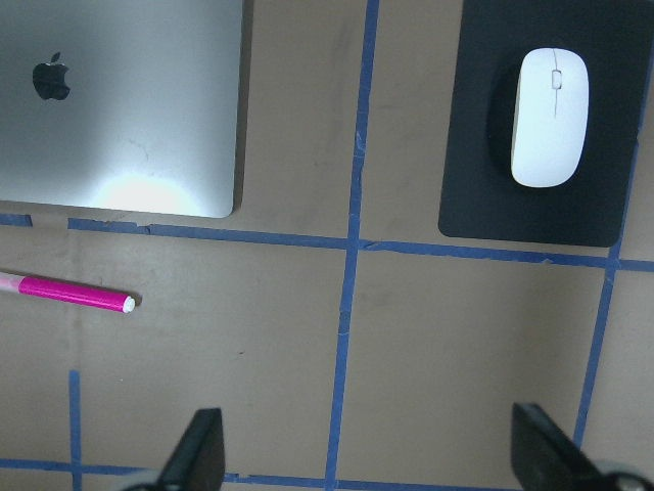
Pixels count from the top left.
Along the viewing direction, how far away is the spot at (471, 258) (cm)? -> 42.8 cm
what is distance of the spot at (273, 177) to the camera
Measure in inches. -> 16.2 in
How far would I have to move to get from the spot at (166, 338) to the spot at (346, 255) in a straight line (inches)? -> 7.2 in
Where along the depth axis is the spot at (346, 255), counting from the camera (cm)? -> 42.5 cm
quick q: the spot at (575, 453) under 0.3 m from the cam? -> Yes
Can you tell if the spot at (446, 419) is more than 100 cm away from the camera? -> No
